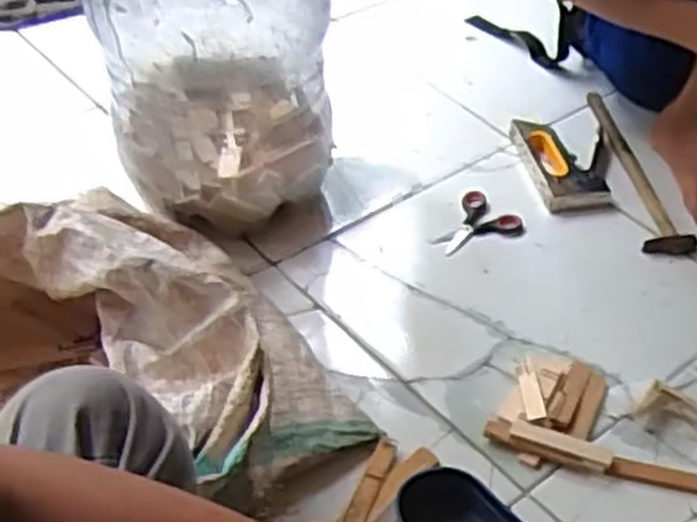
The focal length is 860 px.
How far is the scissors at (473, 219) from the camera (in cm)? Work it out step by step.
Edge pixels: (485, 194), (445, 255)
Physical size parallel to the image plane ≈ 8.8 cm
Apparent size = √((485 - 445)² + (255 - 194)²) = 73 px
Distance from the camera = focal length × physical size / apparent size = 860 × 8.8 / 73 = 103.7 cm
